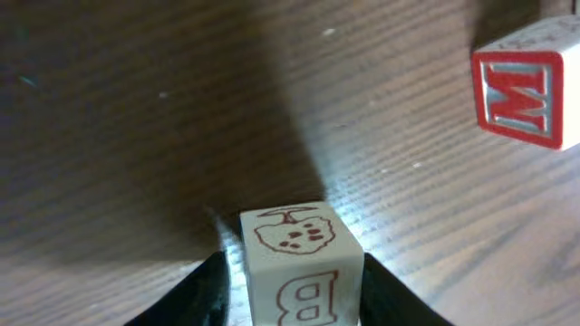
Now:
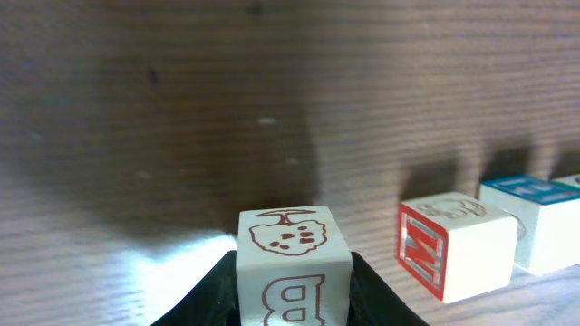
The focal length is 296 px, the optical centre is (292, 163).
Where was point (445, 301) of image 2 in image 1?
[565, 147]
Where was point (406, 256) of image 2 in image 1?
[493, 116]
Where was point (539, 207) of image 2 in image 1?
out of view
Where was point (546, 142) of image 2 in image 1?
out of view
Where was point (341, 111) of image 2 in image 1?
out of view
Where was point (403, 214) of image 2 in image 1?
[479, 64]
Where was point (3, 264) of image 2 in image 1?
[65, 227]
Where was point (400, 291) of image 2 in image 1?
[489, 163]
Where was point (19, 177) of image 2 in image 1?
[36, 132]
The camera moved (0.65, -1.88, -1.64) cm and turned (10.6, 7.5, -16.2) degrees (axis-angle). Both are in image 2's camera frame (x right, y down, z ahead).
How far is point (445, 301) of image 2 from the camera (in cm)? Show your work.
Same point in image 1: (565, 147)
Lens distortion: small
Corrected for the turn = (565, 147) rotated by (-10.6, -7.5, 16.2) degrees = (494, 267)
Shift in x = 494 - 445 = 49 px
Pixels from centre = 494 - 292 = 202 px
Depth = (focal length · move right - pixels from centre · move ahead) / shift = (296 · 0.65 - 202 · (-1.64)) / 49 = (192.4 - (-331.28)) / 49 = 523.68 / 49 = 10.7 cm
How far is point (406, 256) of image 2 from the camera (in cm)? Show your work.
Same point in image 1: (493, 116)
Lens distortion: small
Corrected for the turn = (493, 116) rotated by (-10.6, -7.5, 16.2) degrees = (439, 220)
Shift in y = 220 - 256 = -36 px
Pixels from centre = 220 - 163 = 57 px
Depth = (focal length · move down - pixels from centre · move ahead) / shift = (296 · (-1.88) - 57 · (-1.64)) / (-36) = (-556.48 - (-93.48)) / (-36) = -463 / (-36) = 12.9 cm
